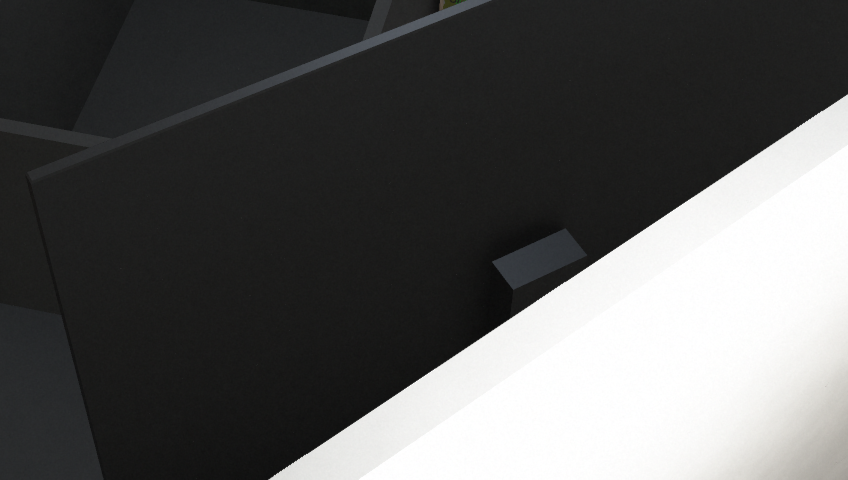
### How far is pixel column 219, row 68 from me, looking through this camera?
150.1 cm

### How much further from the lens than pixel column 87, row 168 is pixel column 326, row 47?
75.2 cm

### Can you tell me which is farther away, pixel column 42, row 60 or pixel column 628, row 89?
pixel column 42, row 60

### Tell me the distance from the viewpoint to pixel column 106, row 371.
89.2 cm

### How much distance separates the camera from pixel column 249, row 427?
101.2 cm

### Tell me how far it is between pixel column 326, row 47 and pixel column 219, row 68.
10.2 cm

